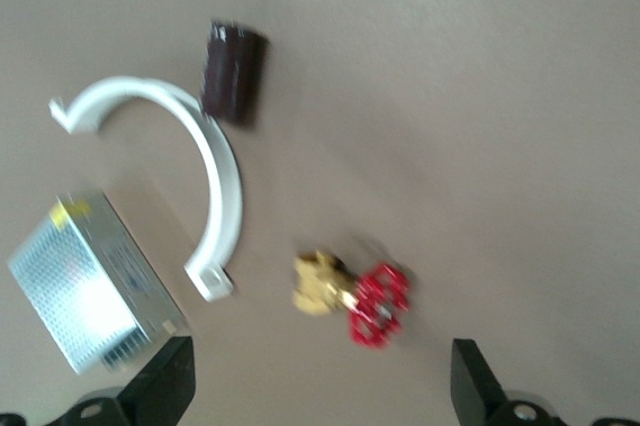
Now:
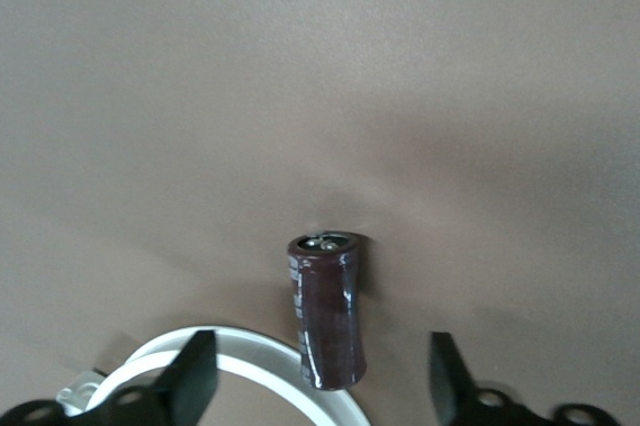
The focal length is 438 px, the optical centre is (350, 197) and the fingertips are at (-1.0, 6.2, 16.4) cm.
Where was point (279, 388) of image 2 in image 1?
[184, 118]
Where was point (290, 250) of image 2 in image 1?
[214, 20]
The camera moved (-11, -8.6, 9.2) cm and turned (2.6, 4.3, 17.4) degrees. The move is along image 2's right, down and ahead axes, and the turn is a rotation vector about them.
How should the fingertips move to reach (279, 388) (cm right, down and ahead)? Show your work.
Same point in image 1: (184, 118)
Lens distortion: small
Without the rotation = (184, 118) rotated by (-2.6, -4.3, -17.4) degrees = (133, 195)
Disparity in y = 195 - 388 = -193 px
Pixels from centre = 195 - 197 = -2 px
Depth = (focal length × move down - pixels from centre × move ahead) / disparity = (438 × (-8.6) - (-2) × 9.2) / (-193) = (-3766.8 - (-18.4)) / (-193) = -3748.4 / (-193) = 19.4 cm
Right of the camera ≈ -3.2 cm
Down from the camera ≈ 8.6 cm
Offset = (right, down, depth) - fingertips = (-3.2, 8.6, 19.4) - (-1.0, 6.2, 16.4) = (-2.2, 2.4, 3.0) cm
Is that point where the fingertips would close? no
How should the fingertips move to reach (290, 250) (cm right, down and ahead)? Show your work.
Same point in image 1: (214, 20)
Lens distortion: small
Without the rotation = (214, 20) rotated by (-2.6, -4.3, -17.4) degrees = (135, 92)
Disparity in y = 92 - 250 = -158 px
Pixels from centre = 92 - 197 = -105 px
Depth = (focal length × move down - pixels from centre × move ahead) / disparity = (438 × (-8.6) - (-105) × 9.2) / (-158) = (-3766.8 - (-966)) / (-158) = -2800.8 / (-158) = 17.7 cm
Right of the camera = (x - centre x) × depth / focal length = (290 - 350) × 17.7 / 438 = -2.4 cm
Down from the camera = (y - centre y) × depth / focal length = (250 - 197) × 17.7 / 438 = 2.1 cm
Offset = (right, down, depth) - fingertips = (-2.4, 2.1, 17.7) - (-1.0, 6.2, 16.4) = (-1.4, -4.1, 1.3) cm
Is that point where the fingertips would close? no
